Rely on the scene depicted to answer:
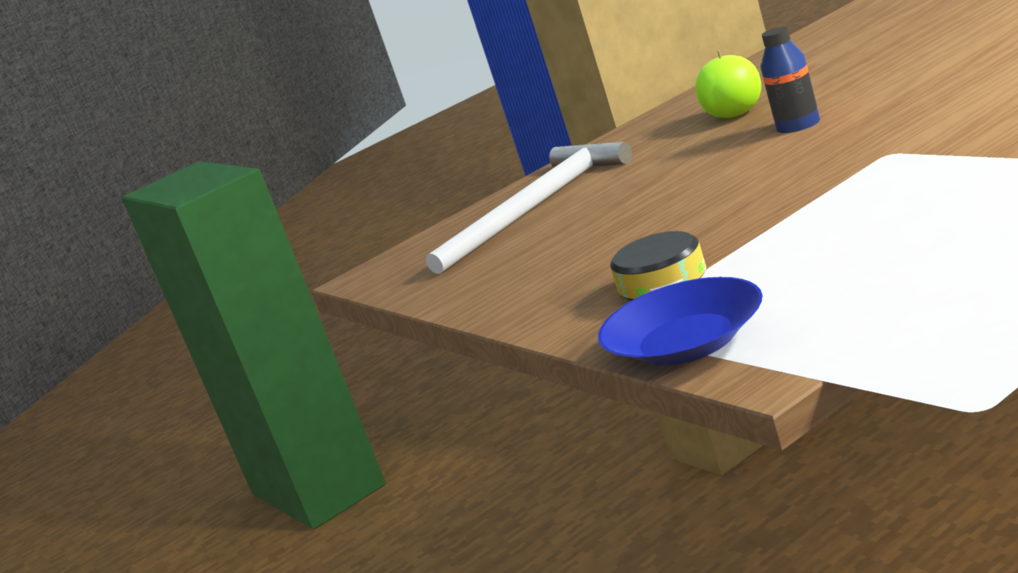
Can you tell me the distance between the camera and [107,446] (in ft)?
12.42

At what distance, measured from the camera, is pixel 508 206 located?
5.243ft

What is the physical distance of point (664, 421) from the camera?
270.9 cm

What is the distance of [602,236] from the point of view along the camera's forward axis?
1474 millimetres

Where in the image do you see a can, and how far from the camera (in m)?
[656, 262], 1.258 m

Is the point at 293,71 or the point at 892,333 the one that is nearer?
the point at 892,333

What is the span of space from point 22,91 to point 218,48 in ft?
3.50

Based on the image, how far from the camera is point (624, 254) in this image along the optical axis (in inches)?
51.26

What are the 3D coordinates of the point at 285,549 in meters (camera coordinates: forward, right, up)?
(2.925, -0.469, -0.552)

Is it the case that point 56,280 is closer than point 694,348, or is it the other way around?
point 694,348

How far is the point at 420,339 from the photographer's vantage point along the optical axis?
1.44 meters

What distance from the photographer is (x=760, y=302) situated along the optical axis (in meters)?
1.14

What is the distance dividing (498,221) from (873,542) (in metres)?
1.07

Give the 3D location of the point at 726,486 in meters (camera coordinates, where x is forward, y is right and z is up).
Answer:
(2.600, 0.406, -0.374)

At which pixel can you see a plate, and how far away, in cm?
(681,320), 120.4 cm

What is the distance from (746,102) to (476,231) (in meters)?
0.38

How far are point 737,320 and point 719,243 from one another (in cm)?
20.5

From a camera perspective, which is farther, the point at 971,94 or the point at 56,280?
the point at 56,280

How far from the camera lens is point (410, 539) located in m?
2.80
